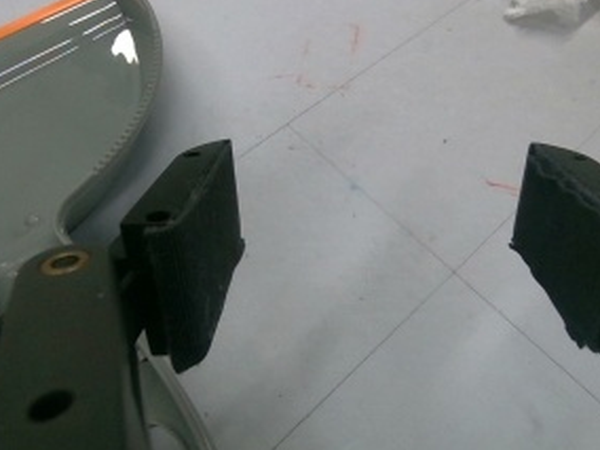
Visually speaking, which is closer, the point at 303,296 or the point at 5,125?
the point at 303,296

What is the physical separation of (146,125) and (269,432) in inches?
5.26

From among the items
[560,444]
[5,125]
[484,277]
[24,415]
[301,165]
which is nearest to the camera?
[24,415]

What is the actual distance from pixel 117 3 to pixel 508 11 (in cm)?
19.1

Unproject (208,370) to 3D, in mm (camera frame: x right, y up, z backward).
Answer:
(-28, -46, -147)

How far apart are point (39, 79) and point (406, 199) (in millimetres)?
175

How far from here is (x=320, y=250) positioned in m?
0.163

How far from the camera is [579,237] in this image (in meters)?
0.080

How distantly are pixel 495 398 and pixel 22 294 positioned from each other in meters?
0.124

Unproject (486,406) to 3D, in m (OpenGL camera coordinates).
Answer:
(0.056, -0.054, -0.132)

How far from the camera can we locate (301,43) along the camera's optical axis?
21.6 centimetres

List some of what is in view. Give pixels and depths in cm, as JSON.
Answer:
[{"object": "dustpan", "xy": [9, 163], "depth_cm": 19.7}]

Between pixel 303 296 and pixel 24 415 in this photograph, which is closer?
pixel 24 415

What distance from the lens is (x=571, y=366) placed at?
5.28 inches

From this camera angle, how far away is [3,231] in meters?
0.181

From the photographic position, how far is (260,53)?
0.216m

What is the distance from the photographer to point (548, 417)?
0.128 m

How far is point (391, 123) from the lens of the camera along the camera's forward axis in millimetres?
188
